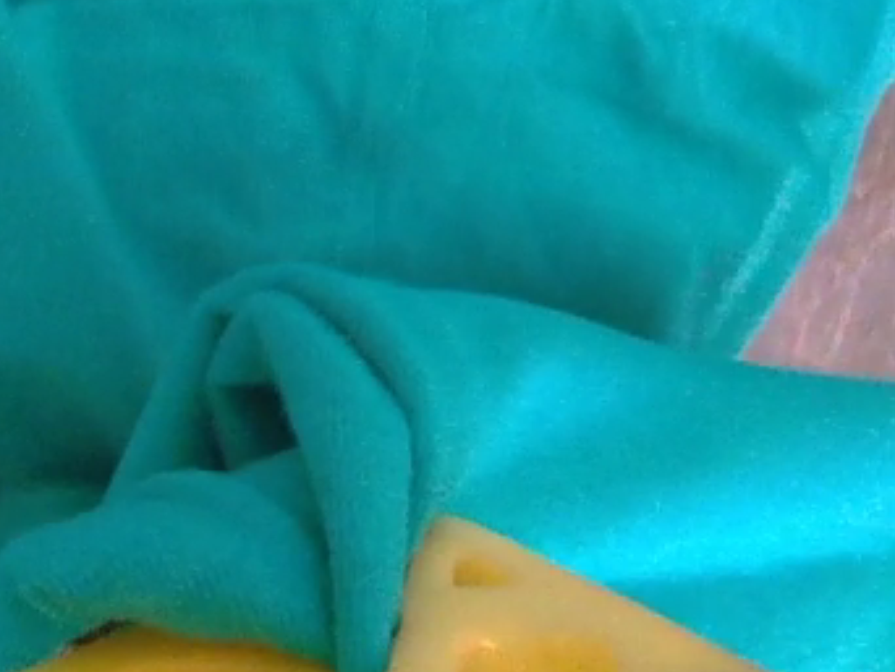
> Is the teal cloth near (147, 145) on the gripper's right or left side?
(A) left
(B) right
(A) left
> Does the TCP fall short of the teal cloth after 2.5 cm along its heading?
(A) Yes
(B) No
(A) Yes
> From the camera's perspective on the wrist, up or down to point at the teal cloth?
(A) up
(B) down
(A) up
